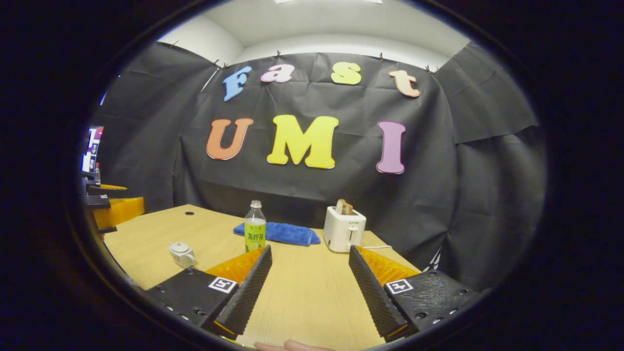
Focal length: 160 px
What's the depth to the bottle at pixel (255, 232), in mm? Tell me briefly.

The bottle at pixel (255, 232) lies at roughly 384 mm from the camera.

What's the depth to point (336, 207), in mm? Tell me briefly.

Point (336, 207) lies at roughly 687 mm from the camera.

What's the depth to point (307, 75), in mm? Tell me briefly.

Point (307, 75) lies at roughly 827 mm from the camera.

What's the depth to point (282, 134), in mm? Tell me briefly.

Point (282, 134) lies at roughly 816 mm from the camera.

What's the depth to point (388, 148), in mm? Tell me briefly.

Point (388, 148) lies at roughly 698 mm from the camera.

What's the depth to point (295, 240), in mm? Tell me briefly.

Point (295, 240) lies at roughly 587 mm from the camera.

